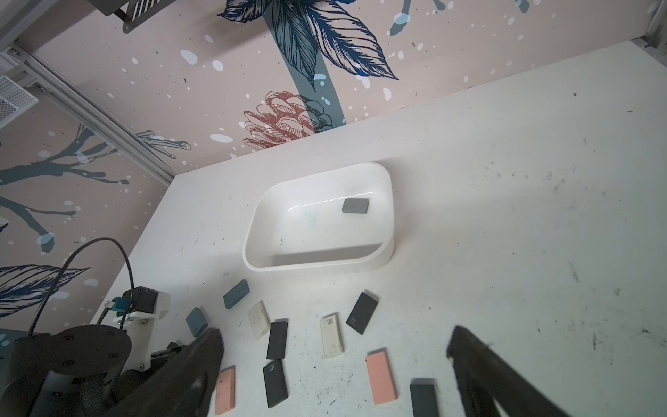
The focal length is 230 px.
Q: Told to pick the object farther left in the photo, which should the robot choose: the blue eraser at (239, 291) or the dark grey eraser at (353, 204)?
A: the blue eraser
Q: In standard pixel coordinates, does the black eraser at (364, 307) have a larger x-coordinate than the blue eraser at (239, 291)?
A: yes
